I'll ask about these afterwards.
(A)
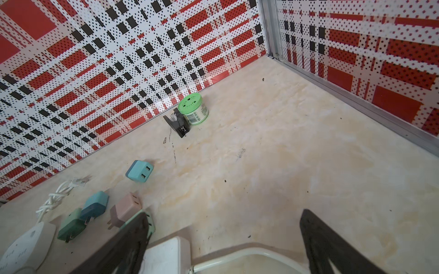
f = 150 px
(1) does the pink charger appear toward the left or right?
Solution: left
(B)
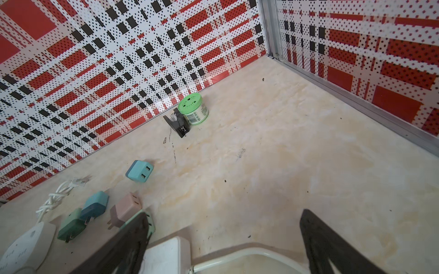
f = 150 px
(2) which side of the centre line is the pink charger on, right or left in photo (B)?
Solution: left
